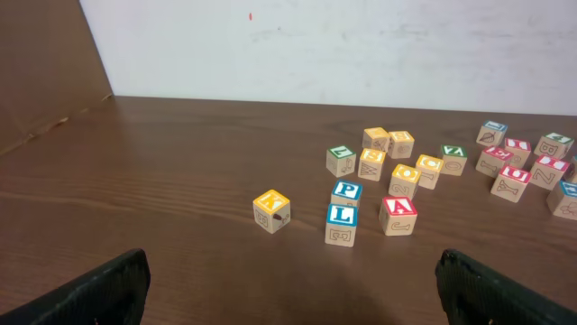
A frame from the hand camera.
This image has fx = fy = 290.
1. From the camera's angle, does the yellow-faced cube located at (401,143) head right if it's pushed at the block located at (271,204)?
no
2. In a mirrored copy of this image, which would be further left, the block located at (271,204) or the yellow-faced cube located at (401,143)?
the yellow-faced cube
